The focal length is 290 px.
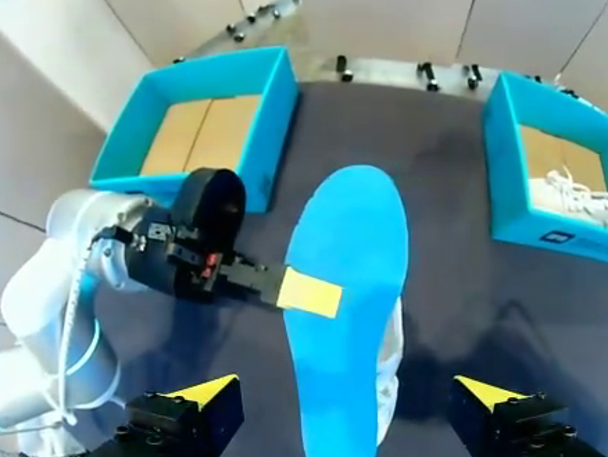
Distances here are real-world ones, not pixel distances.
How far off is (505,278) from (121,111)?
0.854m

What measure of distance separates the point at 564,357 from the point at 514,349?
128mm

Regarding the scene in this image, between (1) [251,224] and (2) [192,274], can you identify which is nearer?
(2) [192,274]

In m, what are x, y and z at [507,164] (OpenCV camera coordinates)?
(0.327, -0.120, 0.392)

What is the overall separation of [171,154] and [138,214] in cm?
44.6

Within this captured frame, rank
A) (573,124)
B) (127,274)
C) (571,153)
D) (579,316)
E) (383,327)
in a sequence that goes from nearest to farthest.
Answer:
(383,327), (127,274), (579,316), (573,124), (571,153)

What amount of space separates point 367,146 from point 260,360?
0.434 metres

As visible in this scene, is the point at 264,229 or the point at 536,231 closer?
the point at 536,231

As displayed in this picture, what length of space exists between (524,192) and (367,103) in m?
0.372

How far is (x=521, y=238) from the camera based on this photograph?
0.399 metres

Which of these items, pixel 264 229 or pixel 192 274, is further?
pixel 264 229

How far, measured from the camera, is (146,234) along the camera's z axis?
0.713 feet

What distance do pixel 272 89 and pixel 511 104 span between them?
405 millimetres

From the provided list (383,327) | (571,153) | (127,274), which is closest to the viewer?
(383,327)

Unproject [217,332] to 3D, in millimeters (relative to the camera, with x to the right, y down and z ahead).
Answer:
(-159, 178, 481)

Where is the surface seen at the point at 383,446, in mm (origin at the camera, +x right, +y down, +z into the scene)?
(121, 352, 366)

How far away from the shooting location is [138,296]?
53.7 cm

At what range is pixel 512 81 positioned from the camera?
0.402 metres

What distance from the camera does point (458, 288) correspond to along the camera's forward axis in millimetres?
427

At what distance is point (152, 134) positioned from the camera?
0.653 m

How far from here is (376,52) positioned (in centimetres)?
146.1

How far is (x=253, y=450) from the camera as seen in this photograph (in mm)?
401

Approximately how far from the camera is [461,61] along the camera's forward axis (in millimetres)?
1392
